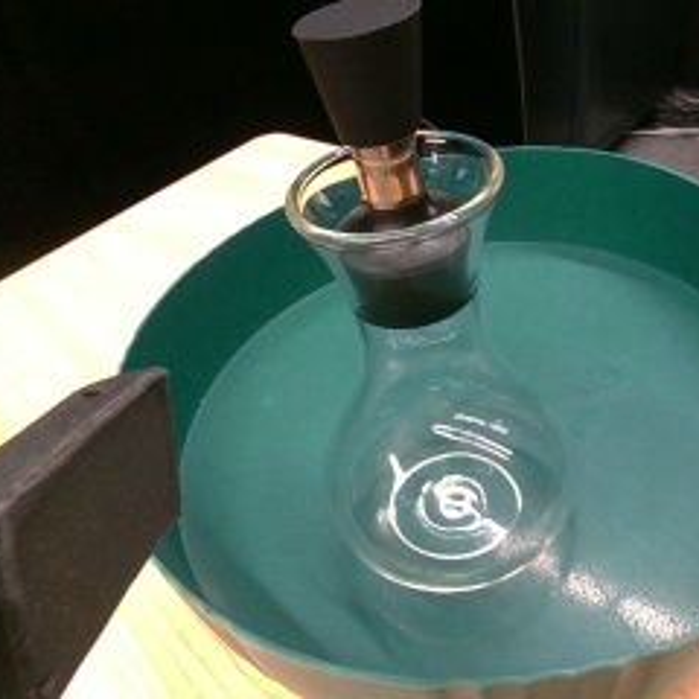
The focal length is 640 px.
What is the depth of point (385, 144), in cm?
14.1
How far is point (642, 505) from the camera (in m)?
0.241
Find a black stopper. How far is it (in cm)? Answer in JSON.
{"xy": [356, 36], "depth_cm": 12.3}
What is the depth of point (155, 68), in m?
1.093
